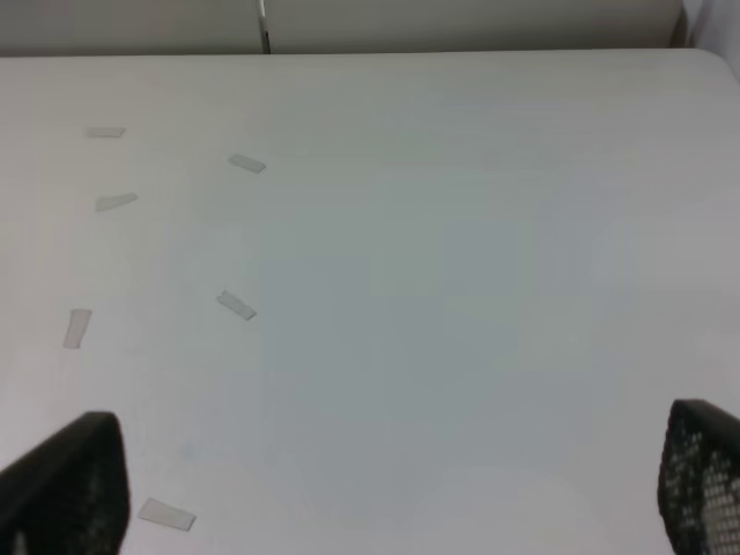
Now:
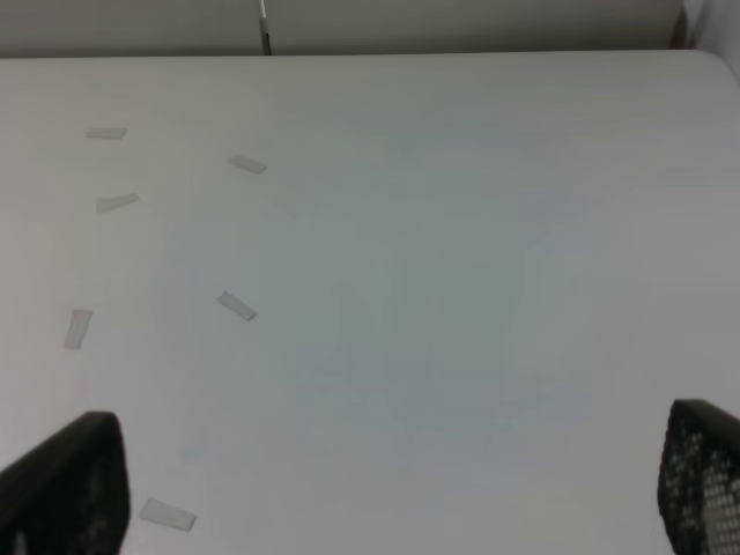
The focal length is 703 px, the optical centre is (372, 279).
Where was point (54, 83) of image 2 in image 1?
[53, 82]
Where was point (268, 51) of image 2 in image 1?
[268, 49]
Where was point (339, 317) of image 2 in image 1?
[338, 316]
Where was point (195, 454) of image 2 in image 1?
[194, 454]
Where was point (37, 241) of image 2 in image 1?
[35, 240]
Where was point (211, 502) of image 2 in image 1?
[209, 502]
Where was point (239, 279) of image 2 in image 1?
[238, 278]
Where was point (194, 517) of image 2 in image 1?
[193, 517]
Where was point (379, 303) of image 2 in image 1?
[379, 302]
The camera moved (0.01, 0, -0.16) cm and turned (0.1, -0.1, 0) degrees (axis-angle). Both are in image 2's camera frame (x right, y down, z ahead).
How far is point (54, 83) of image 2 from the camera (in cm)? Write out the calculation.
Match in image 1: (53, 82)
Lens distortion: small
Without the rotation = (53, 82) rotated by (-0.1, 0.1, 0) degrees = (55, 83)
Shift in x = 55 - 54 = 1 px, too small to triangulate
Depth by eye ~ 63.6 cm
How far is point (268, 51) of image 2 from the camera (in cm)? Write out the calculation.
Match in image 1: (268, 49)
Lens distortion: small
Without the rotation = (268, 49) rotated by (-0.1, 0.1, 0) degrees = (269, 50)
Shift in x = 269 - 268 = 1 px, too small to triangulate
Depth by eye ~ 67.2 cm
